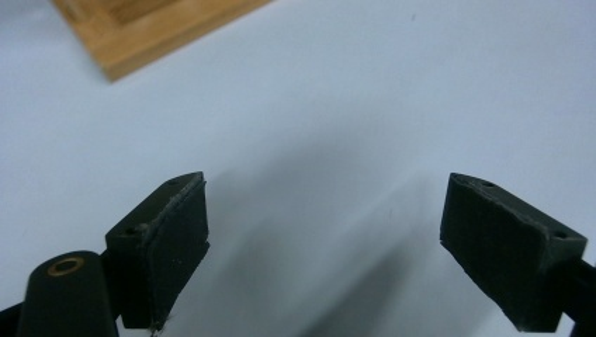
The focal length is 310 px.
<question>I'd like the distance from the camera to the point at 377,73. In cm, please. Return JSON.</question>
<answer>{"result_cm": 16.2}</answer>
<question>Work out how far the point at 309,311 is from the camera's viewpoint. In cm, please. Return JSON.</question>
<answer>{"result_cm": 11.4}</answer>
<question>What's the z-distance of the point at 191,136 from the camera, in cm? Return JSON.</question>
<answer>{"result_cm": 14.2}</answer>
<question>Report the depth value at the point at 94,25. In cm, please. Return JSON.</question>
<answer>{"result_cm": 15.5}</answer>
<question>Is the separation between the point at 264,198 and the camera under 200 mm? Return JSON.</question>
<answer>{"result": true}</answer>
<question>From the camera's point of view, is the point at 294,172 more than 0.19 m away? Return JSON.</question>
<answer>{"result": false}</answer>
